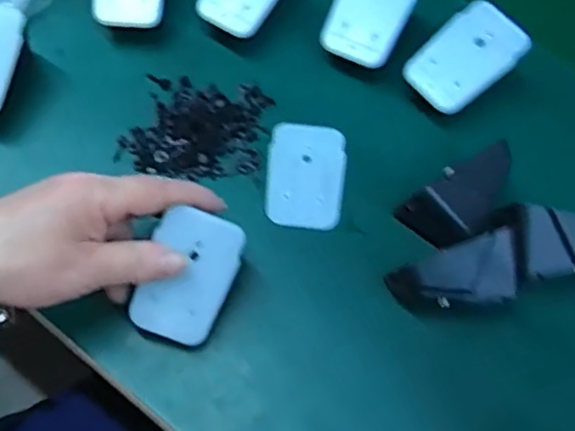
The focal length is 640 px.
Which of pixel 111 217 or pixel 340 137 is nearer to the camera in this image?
pixel 111 217

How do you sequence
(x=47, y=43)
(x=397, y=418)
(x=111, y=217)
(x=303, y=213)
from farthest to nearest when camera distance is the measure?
(x=47, y=43), (x=303, y=213), (x=397, y=418), (x=111, y=217)

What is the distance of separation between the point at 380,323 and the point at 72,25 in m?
0.289

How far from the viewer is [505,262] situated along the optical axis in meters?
0.345

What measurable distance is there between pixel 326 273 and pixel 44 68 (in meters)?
0.234

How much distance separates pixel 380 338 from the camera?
0.373 metres

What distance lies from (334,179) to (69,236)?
17.1 cm

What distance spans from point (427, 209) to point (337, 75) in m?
0.119

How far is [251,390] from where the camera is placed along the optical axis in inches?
14.12

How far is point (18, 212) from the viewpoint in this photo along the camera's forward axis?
29.5 centimetres

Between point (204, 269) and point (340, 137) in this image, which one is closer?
point (204, 269)

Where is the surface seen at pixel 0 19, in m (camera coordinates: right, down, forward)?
(-0.178, -0.121, 0.394)

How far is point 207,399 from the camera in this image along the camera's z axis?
1.141 ft

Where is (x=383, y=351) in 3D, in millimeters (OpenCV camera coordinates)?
(55, 78, 370)

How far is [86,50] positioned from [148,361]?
220 millimetres

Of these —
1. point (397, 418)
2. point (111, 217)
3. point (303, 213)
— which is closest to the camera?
point (111, 217)

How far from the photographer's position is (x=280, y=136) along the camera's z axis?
1.353 ft

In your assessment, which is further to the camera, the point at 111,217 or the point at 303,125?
the point at 303,125

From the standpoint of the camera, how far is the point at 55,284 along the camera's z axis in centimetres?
29.8

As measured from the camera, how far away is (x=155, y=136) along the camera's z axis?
40.4 cm

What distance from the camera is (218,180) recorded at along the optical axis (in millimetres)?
396

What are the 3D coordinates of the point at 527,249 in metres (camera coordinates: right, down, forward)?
(0.129, 0.019, 0.353)
